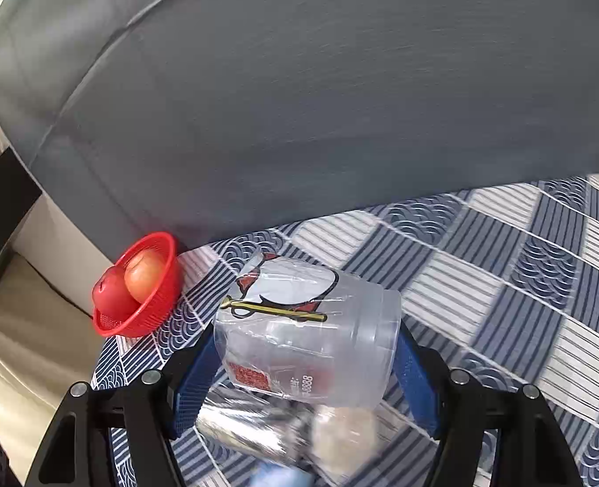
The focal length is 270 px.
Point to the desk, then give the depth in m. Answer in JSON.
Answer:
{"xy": [527, 280], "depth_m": 0.180}

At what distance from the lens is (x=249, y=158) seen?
279mm

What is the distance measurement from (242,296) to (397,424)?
0.508ft

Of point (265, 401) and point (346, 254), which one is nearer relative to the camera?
point (265, 401)

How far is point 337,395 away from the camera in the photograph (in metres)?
0.092

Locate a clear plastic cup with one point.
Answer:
[307, 338]

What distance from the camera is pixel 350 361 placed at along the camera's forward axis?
88 millimetres

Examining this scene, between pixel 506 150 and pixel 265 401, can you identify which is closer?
pixel 265 401

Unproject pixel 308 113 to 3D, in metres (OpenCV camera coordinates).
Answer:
(0.008, -0.124, 0.235)

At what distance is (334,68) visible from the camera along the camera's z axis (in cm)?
19.9

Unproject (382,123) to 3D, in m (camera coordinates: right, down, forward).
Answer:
(0.078, -0.116, 0.233)

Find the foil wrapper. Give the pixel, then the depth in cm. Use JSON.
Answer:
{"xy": [245, 430], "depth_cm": 14.8}

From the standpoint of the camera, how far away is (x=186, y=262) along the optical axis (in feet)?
1.267

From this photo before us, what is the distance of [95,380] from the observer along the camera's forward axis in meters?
0.297

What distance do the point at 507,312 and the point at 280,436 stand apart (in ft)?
0.664

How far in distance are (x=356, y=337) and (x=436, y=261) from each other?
0.186m

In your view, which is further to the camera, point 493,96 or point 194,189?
point 194,189

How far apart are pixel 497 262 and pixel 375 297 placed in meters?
0.189

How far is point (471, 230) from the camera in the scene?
0.793 ft

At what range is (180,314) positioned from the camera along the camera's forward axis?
32.4 centimetres
